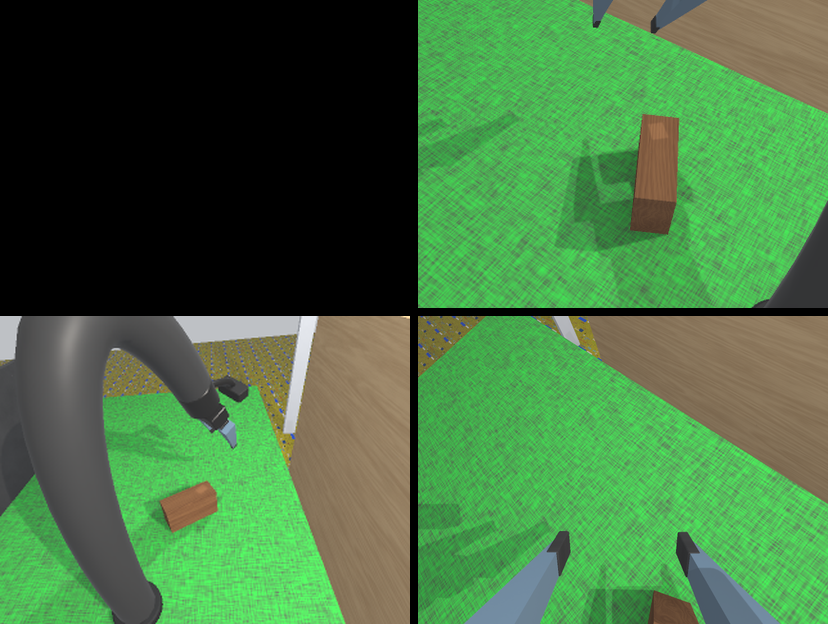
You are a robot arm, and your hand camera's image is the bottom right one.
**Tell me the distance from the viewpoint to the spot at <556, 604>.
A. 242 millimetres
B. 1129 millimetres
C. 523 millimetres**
A

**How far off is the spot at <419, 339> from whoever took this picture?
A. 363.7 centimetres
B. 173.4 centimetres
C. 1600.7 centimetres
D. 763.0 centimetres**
B

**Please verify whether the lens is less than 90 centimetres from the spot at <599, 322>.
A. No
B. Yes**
B

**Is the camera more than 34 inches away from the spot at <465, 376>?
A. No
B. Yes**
A

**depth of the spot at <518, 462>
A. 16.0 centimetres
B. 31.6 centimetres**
B

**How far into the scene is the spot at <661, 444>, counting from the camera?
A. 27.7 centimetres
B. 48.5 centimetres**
A

